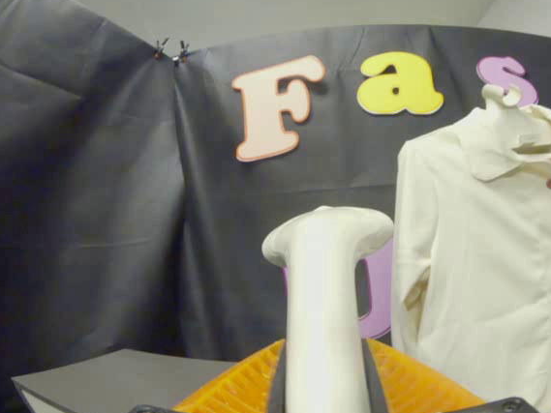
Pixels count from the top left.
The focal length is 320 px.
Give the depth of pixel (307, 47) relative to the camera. 88.3 centimetres
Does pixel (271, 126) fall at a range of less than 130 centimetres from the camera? Yes
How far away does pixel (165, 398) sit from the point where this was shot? 32.6 centimetres
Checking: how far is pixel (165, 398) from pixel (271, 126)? 73.3 centimetres
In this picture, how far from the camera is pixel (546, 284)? 27.8 centimetres
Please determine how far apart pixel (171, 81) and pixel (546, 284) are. 109.5 centimetres
